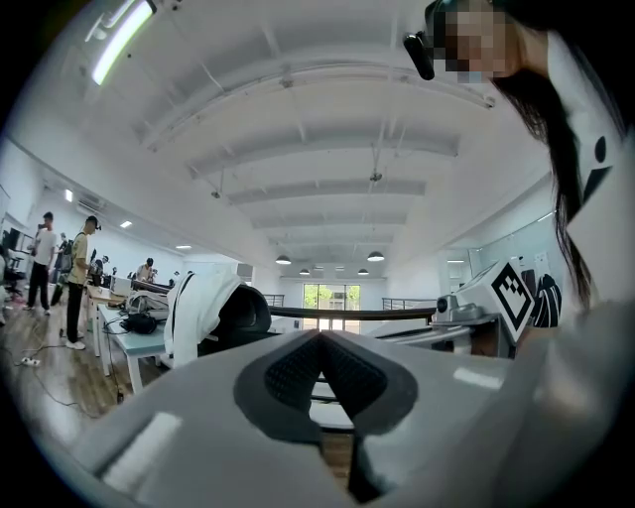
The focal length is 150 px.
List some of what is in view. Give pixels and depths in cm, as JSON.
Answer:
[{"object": "garment", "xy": [197, 310], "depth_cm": 28.8}]

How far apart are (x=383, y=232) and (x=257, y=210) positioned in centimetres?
454.2

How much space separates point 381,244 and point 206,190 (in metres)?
6.363

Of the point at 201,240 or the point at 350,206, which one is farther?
the point at 350,206

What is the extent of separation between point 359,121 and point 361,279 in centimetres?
622.1

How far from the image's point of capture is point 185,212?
2754 mm

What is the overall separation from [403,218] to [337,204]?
238.2 centimetres

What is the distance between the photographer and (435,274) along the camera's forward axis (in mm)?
3656

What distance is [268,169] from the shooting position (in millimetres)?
2933

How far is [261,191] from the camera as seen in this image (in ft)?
12.257

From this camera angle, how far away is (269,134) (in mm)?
2081

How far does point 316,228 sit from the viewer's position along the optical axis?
518.6 cm

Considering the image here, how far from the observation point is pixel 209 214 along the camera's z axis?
3.464 meters

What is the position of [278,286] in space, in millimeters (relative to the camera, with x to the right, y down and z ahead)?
(-1958, 1472, 7008)

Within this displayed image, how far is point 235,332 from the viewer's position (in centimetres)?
37.8

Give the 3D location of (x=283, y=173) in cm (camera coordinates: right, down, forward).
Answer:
(-80.6, -187.3, 309.0)

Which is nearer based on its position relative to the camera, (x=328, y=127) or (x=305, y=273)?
(x=328, y=127)

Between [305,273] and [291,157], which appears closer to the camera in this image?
[291,157]
